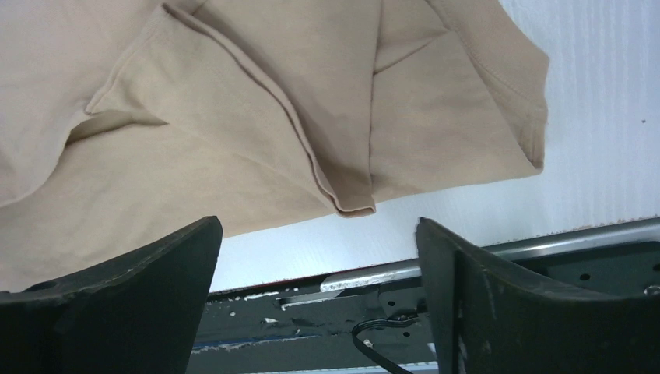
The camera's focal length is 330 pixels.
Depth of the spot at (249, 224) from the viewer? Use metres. The spot at (249, 224) is at a depth of 0.280 metres.
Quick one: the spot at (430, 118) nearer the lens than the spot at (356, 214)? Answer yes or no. Yes.
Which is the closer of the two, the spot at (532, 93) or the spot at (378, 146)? Measured from the camera, the closer of the spot at (532, 93) and the spot at (378, 146) is the spot at (532, 93).
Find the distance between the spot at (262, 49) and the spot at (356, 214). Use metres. The Euclidean distance from the spot at (262, 49) to the spot at (356, 214) measures 0.127 metres.
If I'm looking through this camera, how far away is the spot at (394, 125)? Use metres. Measured from the camera, the spot at (394, 125) is 0.214 metres away.
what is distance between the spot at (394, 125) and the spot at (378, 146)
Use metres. The distance separating the spot at (394, 125) and the spot at (378, 146) is roughly 0.018 metres.
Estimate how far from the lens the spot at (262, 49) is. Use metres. The depth at the spot at (262, 49) is 0.209 metres.
